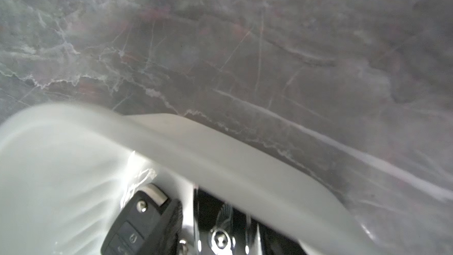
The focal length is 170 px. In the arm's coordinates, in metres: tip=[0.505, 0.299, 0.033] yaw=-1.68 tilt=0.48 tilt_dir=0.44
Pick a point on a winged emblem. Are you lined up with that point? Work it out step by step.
Winged emblem: pixel (223, 235)
Going straight down, the gripper lands at: (214, 208)
Gap right in the image: about 0.007 m
Gap up in the image: about -0.007 m
Image right, in the arm's axes = (cos(yaw), sin(yaw)) = (cos(-1.68), sin(-1.68)) = (-0.109, -0.994)
Image up, in the arm's axes = (-sin(yaw), cos(yaw)) = (0.994, -0.109)
Move = gap right * image right + gap up * image up = 0.007 * (-0.109, -0.994) + (-0.007) * (0.994, -0.109) = (-0.008, -0.006) m
New position = tip + move = (0.505, 0.299) + (-0.008, -0.006) = (0.497, 0.293) m
Length of the move = sqrt((-0.008)^2 + (-0.006)^2) = 0.010 m
Lined up (within 0.02 m)? 0.010 < 0.02, so yes
